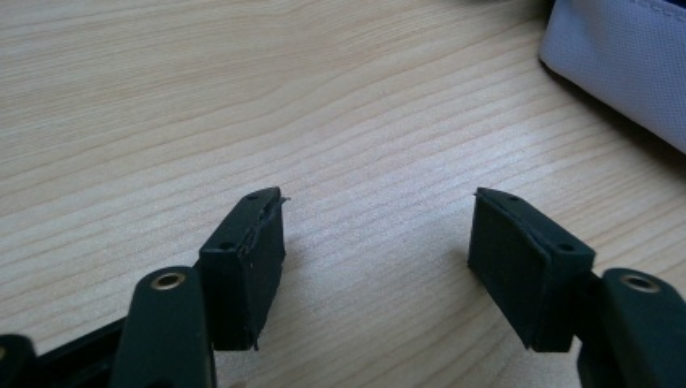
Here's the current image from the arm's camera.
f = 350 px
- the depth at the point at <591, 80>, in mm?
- 133 millimetres.
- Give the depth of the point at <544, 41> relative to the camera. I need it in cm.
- About 15.1 centimetres.
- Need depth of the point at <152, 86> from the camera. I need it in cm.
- Close to 14.7 centimetres.
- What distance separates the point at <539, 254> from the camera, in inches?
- I'd say 2.6 inches.
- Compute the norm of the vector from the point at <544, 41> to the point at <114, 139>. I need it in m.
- Just about 0.181 metres.
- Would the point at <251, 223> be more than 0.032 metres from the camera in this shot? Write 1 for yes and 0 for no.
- 1
